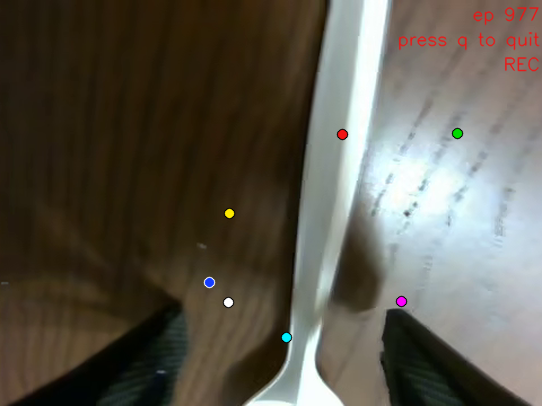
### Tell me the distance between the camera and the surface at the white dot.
around 94 mm

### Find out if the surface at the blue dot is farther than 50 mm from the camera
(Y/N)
Y

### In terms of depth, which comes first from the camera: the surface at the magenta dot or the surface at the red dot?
the surface at the red dot

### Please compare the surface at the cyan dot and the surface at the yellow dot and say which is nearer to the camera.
the surface at the yellow dot

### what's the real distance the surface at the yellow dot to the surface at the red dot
around 29 mm

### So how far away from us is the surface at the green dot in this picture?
around 74 mm

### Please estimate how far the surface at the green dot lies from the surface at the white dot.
around 66 mm

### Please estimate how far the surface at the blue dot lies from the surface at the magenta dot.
around 52 mm

